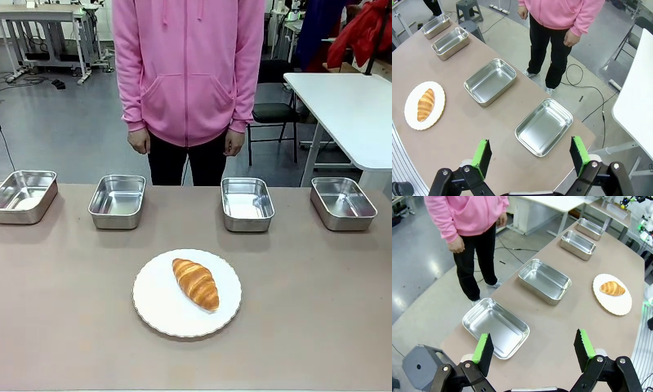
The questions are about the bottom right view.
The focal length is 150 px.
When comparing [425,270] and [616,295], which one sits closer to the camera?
[616,295]

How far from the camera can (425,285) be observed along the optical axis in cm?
159.6

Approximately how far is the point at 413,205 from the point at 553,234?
4.104 m

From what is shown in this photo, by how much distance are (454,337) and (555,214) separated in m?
2.975

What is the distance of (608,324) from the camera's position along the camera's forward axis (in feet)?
1.685

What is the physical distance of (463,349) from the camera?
1.379 ft

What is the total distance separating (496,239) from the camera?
213.6cm

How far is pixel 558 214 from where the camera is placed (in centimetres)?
276.3

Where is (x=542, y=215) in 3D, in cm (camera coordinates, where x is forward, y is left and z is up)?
(233.6, -35.6, 141.8)

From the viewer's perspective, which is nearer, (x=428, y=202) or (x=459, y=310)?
(x=428, y=202)

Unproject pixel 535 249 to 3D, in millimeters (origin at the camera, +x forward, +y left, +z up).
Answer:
(2083, -199, 684)

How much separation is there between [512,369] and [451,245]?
2.300 ft

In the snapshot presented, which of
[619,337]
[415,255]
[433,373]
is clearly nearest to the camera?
[619,337]

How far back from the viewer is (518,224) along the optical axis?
2.265 metres

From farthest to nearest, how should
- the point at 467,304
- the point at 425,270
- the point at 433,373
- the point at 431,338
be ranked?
the point at 425,270 → the point at 467,304 → the point at 431,338 → the point at 433,373

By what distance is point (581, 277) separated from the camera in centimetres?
63.4

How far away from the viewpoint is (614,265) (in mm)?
719

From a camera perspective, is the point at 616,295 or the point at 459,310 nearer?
the point at 616,295

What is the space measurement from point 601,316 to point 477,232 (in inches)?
31.24

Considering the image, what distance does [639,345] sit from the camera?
61.7 cm

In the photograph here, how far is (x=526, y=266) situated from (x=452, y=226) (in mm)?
454

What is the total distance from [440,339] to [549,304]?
125.7cm

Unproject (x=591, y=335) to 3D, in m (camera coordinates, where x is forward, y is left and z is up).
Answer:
(0.485, -0.251, -0.144)
